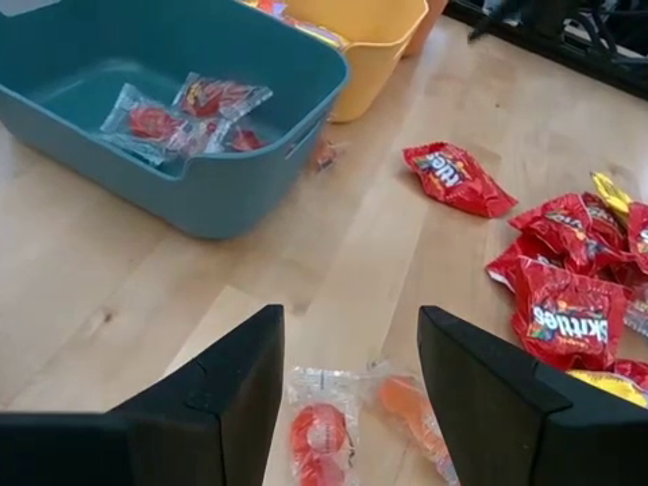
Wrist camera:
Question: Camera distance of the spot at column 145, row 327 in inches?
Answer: Measured from the camera, the spot at column 145, row 327 is 8.5 in away.

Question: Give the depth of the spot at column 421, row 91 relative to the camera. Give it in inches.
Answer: The spot at column 421, row 91 appears at a camera distance of 17.5 in.

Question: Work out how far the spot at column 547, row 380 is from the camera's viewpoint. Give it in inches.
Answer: The spot at column 547, row 380 is at a depth of 2.6 in.

